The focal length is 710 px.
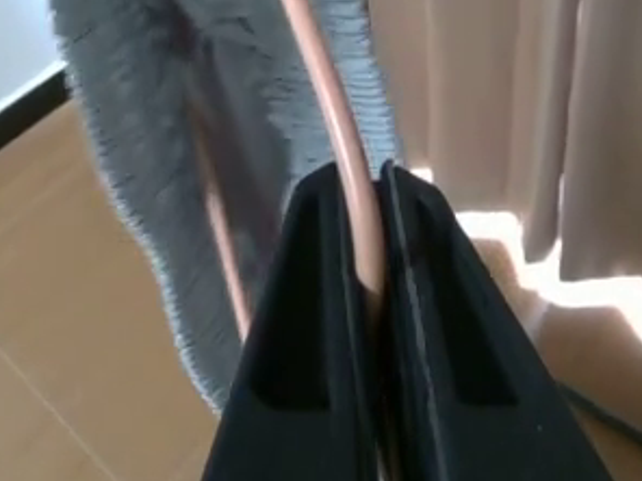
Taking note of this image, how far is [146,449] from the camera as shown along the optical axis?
4.476 feet

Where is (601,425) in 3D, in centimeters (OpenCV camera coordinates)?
(42.9, 28.3, 108.5)

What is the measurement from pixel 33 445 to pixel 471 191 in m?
1.010

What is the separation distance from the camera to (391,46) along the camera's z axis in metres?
1.106

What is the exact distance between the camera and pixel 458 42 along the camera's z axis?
0.954 meters

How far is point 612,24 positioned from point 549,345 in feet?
1.822

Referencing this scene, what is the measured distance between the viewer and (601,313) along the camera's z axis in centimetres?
116.5

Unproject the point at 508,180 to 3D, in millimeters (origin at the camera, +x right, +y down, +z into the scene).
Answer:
(299, -96, 1122)

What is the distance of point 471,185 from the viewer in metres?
1.186

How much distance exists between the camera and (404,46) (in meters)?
1.087

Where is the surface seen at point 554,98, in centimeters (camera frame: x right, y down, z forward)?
(31.1, -18.9, 93.2)

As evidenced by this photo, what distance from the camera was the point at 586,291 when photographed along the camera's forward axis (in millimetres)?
1182

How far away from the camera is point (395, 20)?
41.64 inches

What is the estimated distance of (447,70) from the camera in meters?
1.005
